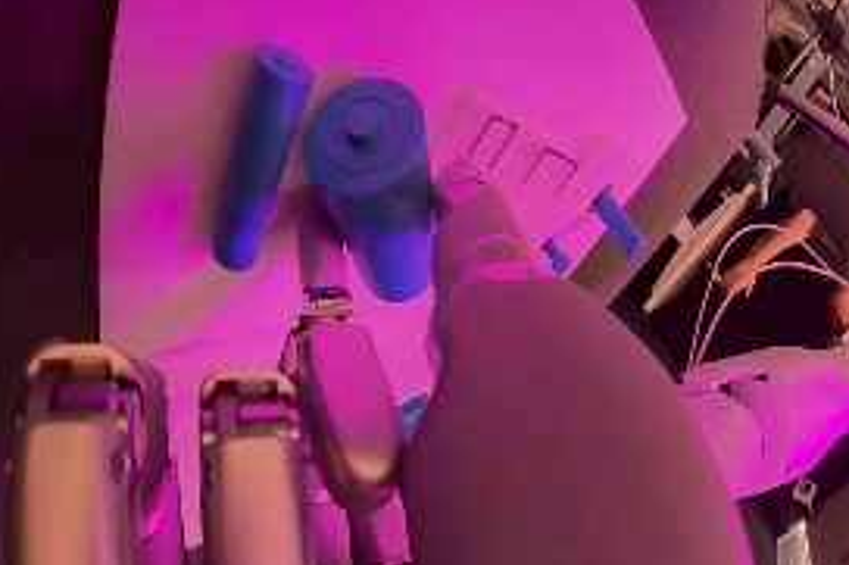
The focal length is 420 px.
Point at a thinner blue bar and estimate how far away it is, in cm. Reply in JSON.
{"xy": [260, 154], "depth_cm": 9.2}
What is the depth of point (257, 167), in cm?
9.4
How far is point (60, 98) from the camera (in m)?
0.07
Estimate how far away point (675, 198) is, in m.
0.47
